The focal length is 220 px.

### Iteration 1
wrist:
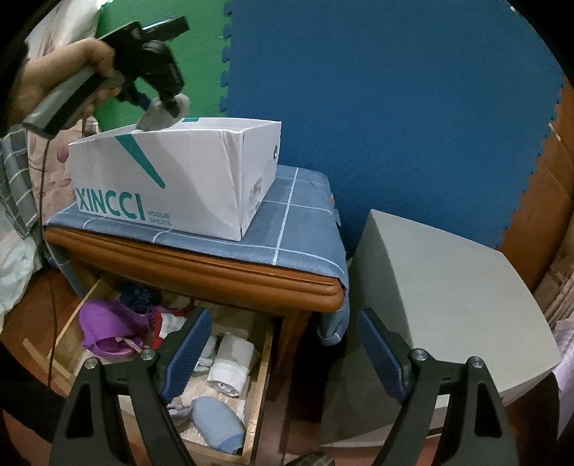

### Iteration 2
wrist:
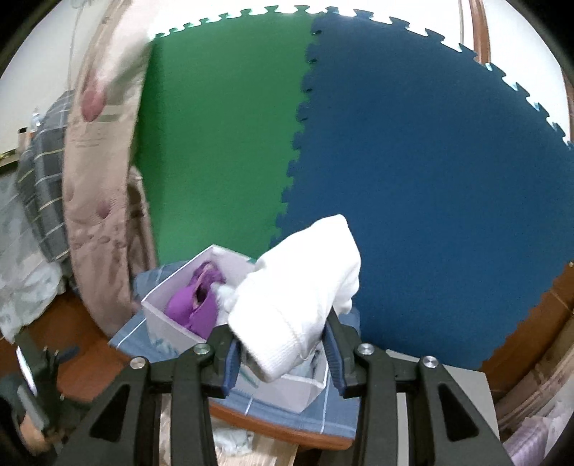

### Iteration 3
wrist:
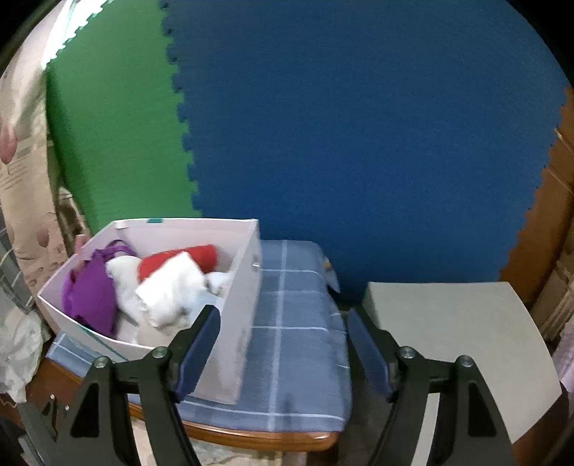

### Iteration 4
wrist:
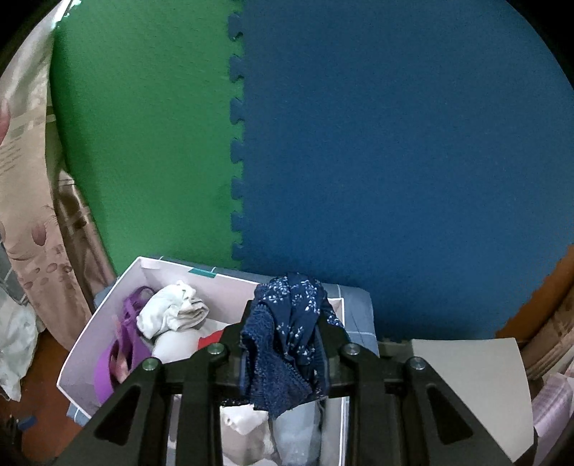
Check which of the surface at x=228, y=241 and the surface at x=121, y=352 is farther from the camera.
surface at x=228, y=241
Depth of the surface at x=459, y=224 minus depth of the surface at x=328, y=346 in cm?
21.6
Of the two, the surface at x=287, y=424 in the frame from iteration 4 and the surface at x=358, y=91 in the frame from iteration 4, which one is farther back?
surface at x=358, y=91 in the frame from iteration 4
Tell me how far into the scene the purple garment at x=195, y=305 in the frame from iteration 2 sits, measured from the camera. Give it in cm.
32.2
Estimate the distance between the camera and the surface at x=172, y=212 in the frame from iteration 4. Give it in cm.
37.6
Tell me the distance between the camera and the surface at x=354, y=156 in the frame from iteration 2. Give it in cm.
46.0
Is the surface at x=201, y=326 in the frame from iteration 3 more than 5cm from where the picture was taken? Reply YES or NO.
YES
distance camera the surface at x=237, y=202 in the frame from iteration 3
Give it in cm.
49.3
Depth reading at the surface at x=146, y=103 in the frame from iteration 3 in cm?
36.3
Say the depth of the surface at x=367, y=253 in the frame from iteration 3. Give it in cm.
52.0
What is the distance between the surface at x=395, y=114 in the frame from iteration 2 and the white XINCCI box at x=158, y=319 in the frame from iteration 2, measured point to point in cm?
60.0
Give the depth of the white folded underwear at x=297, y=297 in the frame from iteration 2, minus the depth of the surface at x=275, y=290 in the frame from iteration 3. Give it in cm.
-26.3
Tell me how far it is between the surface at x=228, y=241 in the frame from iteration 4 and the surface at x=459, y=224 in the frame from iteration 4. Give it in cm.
42.6
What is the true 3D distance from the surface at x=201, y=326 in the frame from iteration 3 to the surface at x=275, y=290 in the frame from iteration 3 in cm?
27.0
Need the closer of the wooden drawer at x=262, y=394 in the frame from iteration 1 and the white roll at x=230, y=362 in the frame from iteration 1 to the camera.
wooden drawer
